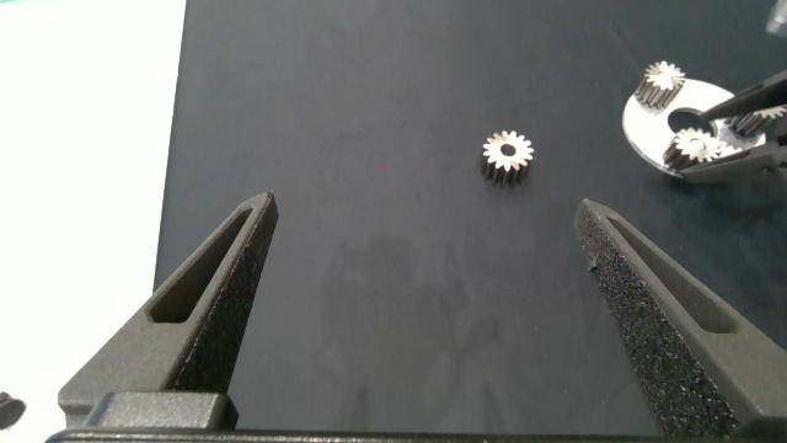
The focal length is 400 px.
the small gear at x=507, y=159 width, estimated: 5.0 centimeters.
